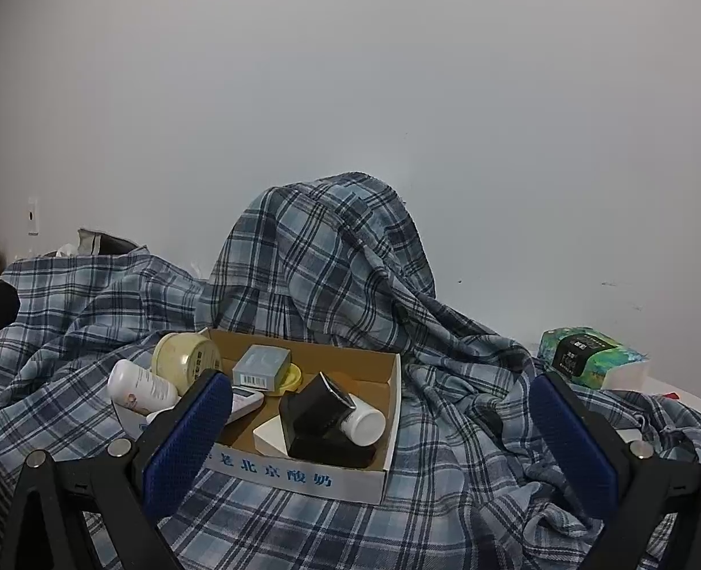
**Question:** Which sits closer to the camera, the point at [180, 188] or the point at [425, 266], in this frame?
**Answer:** The point at [425, 266]

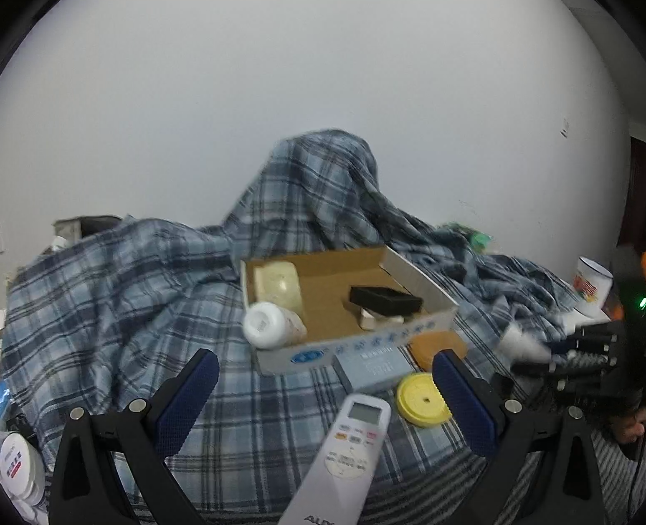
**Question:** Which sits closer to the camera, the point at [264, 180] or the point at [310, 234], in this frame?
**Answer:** The point at [264, 180]

